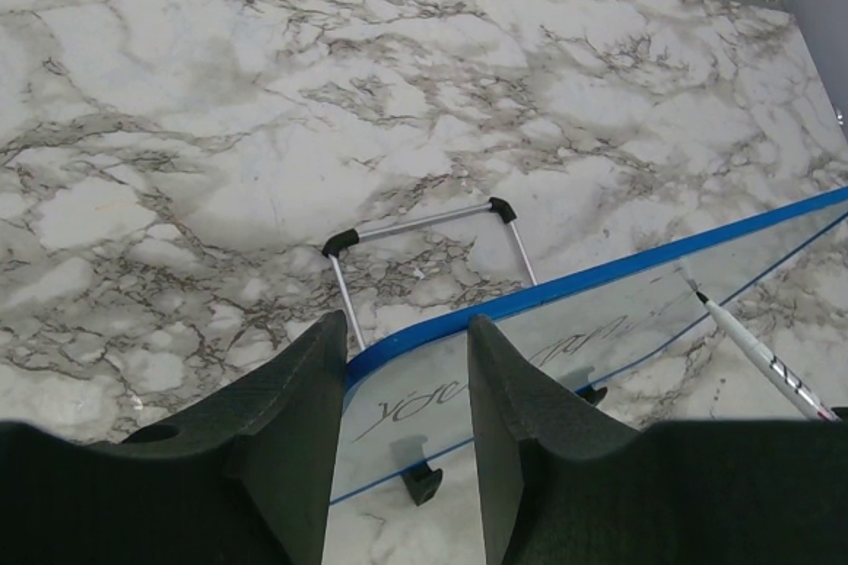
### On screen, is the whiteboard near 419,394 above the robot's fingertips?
No

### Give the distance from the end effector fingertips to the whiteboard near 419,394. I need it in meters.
0.053 meters

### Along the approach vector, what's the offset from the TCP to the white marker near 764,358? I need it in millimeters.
53 millimeters

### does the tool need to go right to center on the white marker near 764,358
Yes

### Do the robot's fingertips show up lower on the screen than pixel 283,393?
No

